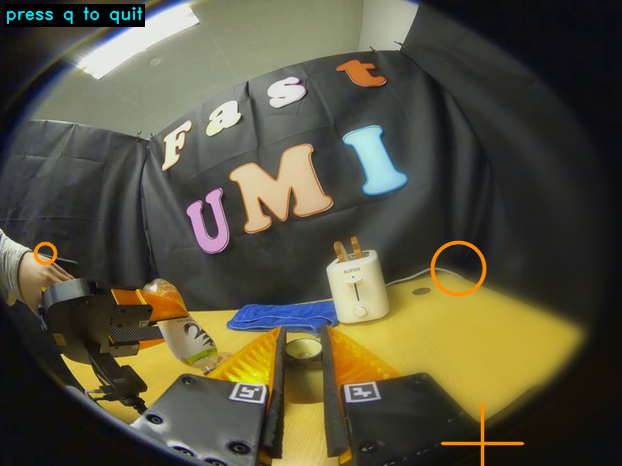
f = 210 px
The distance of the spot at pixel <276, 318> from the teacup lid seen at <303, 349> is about 17.0in.
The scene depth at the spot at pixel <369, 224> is 27.8in.
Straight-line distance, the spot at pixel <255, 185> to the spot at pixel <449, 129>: 32.7in.
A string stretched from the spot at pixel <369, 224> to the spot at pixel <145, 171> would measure 58.7in.
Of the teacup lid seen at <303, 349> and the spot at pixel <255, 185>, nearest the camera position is the teacup lid seen at <303, 349>.
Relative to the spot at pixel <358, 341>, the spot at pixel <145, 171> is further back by 28.0in.
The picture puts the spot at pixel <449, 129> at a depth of 21.8in.
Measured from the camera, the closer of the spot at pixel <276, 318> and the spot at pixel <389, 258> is the spot at pixel <276, 318>.
